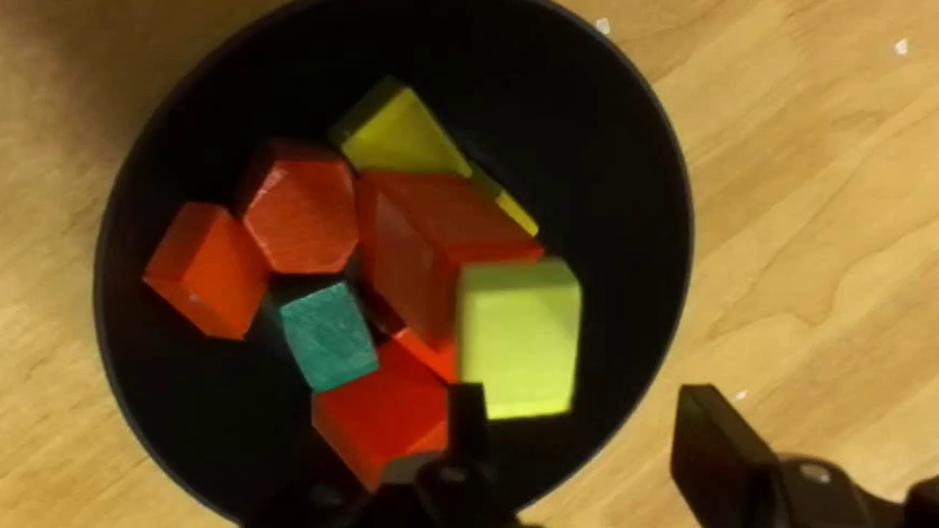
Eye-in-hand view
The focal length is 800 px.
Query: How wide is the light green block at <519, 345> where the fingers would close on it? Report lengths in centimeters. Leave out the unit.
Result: 3.1
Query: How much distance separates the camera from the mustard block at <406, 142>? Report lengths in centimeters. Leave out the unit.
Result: 24.1
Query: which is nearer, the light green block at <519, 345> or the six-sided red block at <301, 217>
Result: light green block
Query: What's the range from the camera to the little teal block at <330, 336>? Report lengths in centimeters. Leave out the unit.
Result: 25.0
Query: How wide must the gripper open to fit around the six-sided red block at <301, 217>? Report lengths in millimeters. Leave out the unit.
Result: 33
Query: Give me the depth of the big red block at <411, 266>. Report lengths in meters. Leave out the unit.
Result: 0.217
